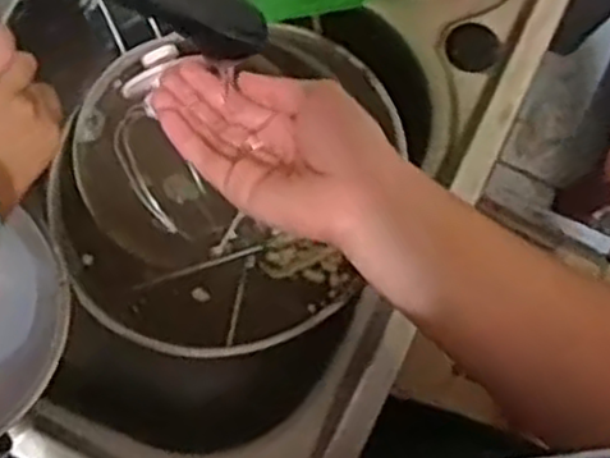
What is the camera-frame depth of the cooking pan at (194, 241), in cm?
56.3
